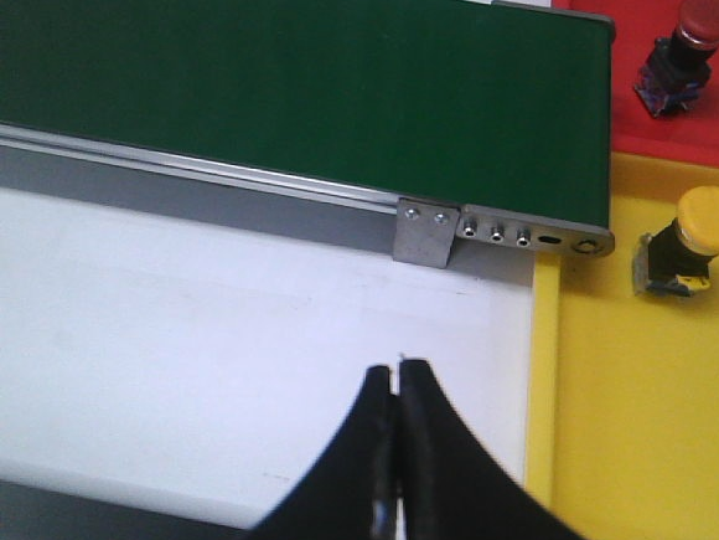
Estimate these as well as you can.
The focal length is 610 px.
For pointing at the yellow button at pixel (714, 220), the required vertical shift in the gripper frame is down.
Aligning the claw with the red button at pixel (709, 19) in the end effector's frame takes 188 millimeters right and 67 millimeters up.
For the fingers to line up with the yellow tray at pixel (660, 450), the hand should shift 139 millimeters right.
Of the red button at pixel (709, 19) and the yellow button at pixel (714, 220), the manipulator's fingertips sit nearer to the yellow button.
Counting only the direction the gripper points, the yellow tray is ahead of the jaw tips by 173 millimeters.
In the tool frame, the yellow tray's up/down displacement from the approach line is 148 millimeters down.
